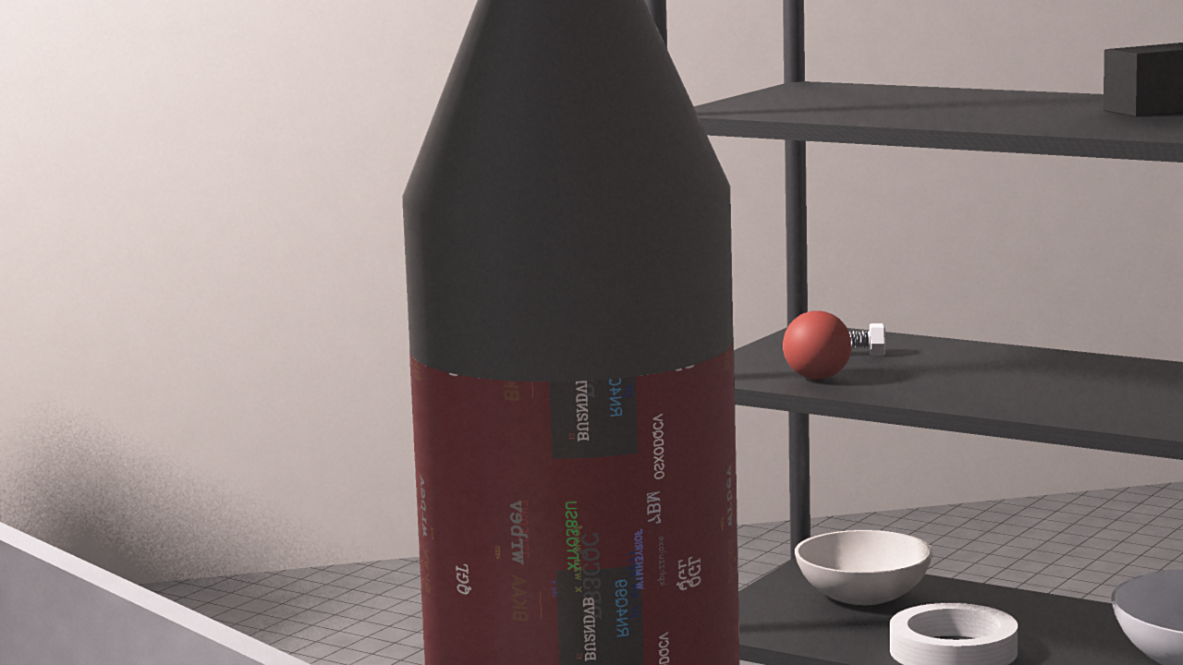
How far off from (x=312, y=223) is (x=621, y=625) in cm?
312.3

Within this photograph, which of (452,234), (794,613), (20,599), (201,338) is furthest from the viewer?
(201,338)

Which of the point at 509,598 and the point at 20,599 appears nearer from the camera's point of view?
the point at 509,598

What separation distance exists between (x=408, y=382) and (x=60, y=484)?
1.771ft

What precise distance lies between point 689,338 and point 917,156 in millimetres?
3326

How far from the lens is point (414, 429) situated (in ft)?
1.864

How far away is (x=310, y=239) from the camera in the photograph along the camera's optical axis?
3639mm

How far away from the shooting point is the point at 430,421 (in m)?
0.556

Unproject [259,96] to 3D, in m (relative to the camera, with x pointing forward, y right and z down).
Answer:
(3.577, -0.488, -0.346)

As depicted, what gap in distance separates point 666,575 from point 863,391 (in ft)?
4.706

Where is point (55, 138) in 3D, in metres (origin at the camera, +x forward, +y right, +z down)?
(3.526, -0.775, -0.281)

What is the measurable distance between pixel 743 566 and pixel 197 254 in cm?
94.2

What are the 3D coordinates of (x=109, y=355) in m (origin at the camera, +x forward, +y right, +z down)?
(3.609, -0.713, 0.034)

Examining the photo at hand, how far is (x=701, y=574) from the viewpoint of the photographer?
55.8cm

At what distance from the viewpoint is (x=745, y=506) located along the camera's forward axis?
3.883 m

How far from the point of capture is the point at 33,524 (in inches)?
143.19

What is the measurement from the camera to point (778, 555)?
373.0 centimetres

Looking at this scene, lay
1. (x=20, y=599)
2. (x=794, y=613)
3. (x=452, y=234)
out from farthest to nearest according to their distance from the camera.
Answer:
(x=794, y=613) > (x=20, y=599) > (x=452, y=234)

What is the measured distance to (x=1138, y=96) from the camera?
1.883m

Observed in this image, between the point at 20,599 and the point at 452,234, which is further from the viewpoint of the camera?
the point at 20,599

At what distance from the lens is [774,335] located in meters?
2.175

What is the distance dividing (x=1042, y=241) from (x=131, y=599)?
11.092 feet
